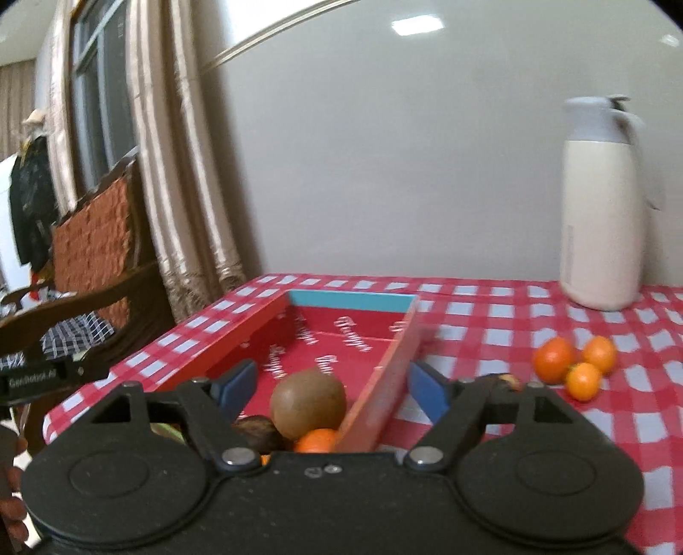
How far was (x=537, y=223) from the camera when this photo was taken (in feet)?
1.392

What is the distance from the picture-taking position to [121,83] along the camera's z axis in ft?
3.457

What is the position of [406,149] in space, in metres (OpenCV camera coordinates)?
(0.123, -0.237, 0.491)

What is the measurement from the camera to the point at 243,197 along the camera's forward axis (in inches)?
28.11

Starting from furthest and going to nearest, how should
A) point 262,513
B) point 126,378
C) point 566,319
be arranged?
point 126,378, point 566,319, point 262,513

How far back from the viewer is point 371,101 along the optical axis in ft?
1.586

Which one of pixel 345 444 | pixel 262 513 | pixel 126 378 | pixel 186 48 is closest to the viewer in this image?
pixel 262 513

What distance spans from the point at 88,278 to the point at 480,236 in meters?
1.339

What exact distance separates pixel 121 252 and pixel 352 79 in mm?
760

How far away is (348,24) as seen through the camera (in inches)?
17.01

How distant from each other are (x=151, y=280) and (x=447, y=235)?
72.4 cm

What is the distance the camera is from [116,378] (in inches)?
14.22

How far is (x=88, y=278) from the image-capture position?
1.004 metres

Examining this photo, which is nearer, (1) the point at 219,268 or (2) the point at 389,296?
(2) the point at 389,296

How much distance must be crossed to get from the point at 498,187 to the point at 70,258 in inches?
70.30

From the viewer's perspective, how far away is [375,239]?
588 mm

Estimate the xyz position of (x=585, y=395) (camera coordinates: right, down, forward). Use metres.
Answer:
(0.205, 0.087, 0.187)

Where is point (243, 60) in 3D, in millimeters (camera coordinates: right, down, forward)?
(-205, -520, 565)

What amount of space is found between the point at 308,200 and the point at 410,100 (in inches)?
11.24

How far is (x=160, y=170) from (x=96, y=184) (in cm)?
140.5

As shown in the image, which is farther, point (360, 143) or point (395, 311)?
point (360, 143)

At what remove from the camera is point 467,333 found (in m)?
0.341

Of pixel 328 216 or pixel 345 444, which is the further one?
pixel 328 216
